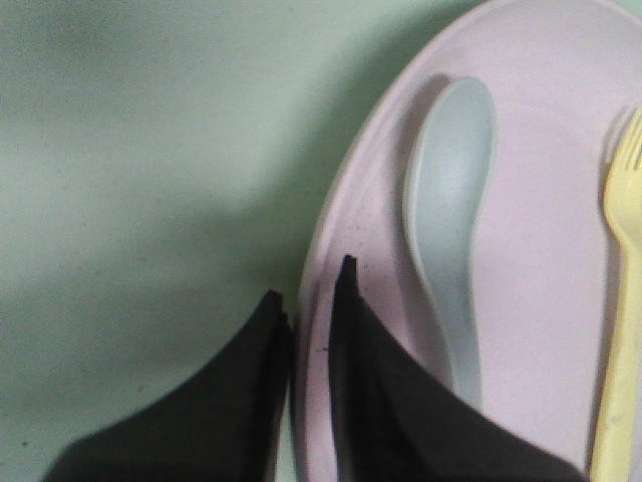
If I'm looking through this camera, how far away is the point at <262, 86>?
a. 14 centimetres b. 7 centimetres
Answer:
a
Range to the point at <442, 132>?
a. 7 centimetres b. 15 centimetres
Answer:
b
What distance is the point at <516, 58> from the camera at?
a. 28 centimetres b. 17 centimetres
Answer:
b
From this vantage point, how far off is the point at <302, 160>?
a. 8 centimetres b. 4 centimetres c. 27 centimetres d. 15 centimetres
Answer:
d
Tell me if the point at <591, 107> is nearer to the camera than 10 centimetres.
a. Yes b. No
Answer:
b
